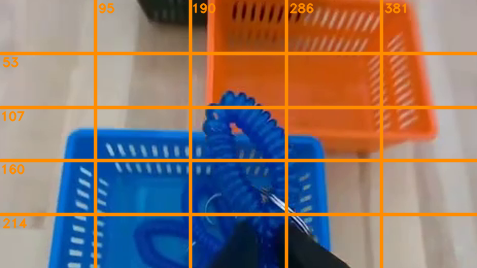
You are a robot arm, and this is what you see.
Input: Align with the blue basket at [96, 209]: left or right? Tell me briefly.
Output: Left, as far as I can tell.
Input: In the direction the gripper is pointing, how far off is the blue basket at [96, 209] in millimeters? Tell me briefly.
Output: Roughly 102 mm ahead of the tips.
